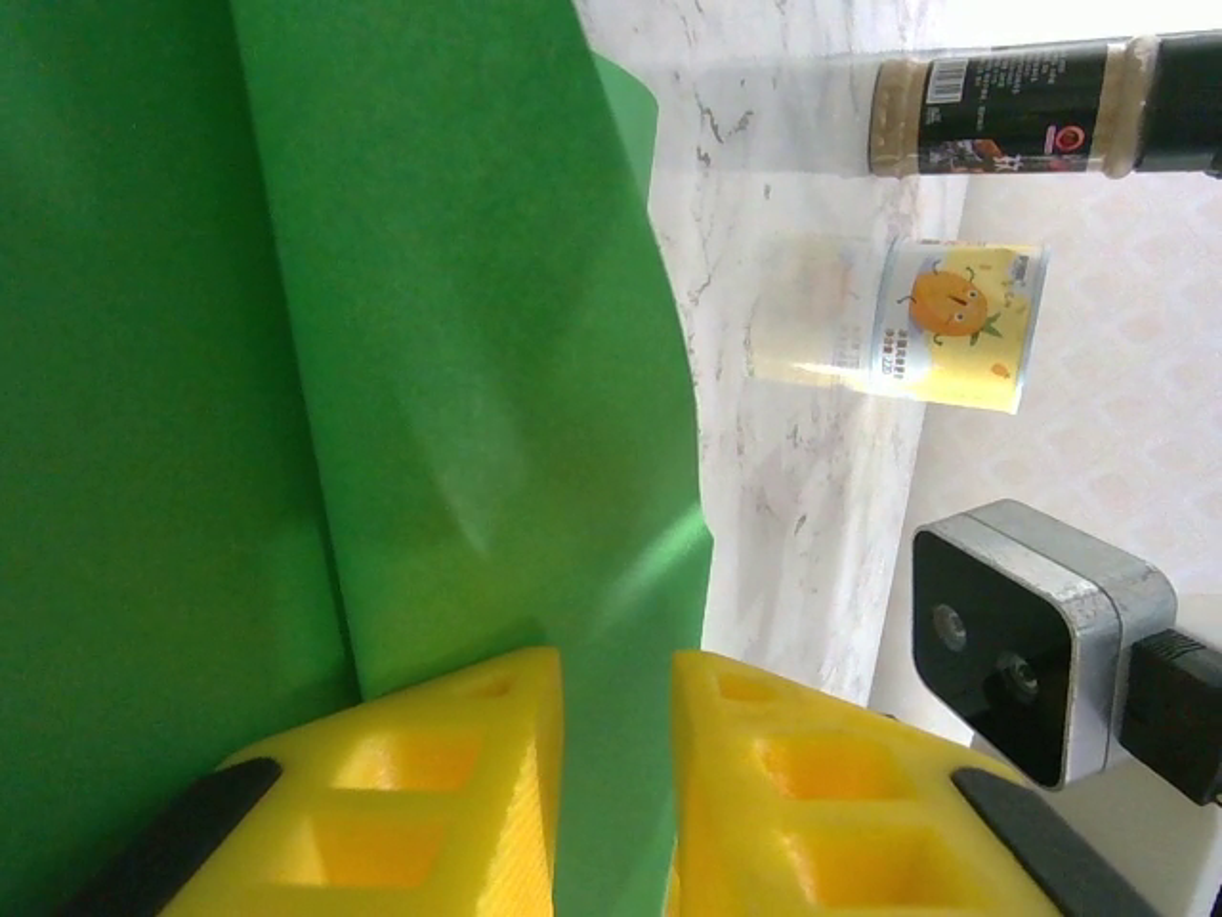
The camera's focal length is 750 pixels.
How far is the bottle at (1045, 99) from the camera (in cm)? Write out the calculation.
Real span ≈ 3.7 cm
Endpoints: (1045, 46), (1045, 172)
Apparent span = 172 - 46 = 126 px
Distance = focal length * real span / apparent span = 750 * 3.7 / 126 = 22.0 cm
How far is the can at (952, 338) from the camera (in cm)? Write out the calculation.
Real span ≈ 6.9 cm
Endpoints: (942, 401), (968, 243)
Apparent span = sqrt((968 - 942)^2 + (401 - 243)^2) = 160 px
Distance = focal length * real span / apparent span = 750 * 6.9 / 160 = 32.3 cm
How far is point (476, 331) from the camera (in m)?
0.075
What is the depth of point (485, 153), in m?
0.071
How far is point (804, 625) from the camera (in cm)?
30.2
